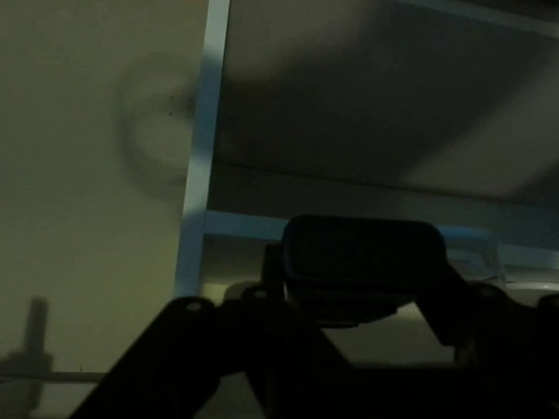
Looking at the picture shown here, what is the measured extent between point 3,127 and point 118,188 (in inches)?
6.96

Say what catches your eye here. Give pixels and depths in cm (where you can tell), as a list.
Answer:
- dark rounded block (363,251): 13.0 cm
- clear container (474,255)

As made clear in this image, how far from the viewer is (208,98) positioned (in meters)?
0.258

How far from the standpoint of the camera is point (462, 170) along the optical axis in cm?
62.3

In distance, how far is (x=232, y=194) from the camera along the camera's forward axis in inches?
25.80

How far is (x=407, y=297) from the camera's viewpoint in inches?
5.22

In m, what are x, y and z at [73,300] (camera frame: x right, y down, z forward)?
(-0.280, 0.124, 0.576)

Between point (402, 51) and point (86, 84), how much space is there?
474 millimetres

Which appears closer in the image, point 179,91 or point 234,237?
point 234,237

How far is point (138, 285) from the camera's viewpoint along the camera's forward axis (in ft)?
1.965

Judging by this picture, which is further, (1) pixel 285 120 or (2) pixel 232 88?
(1) pixel 285 120

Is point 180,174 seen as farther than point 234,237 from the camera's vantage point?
Yes

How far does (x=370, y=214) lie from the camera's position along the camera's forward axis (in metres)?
0.702

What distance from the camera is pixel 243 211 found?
656 millimetres

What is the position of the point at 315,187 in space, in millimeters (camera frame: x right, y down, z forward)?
(58, -35, 689)

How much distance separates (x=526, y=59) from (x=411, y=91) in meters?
0.099

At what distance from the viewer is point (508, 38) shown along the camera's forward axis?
343mm

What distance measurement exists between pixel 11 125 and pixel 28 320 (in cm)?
27.4
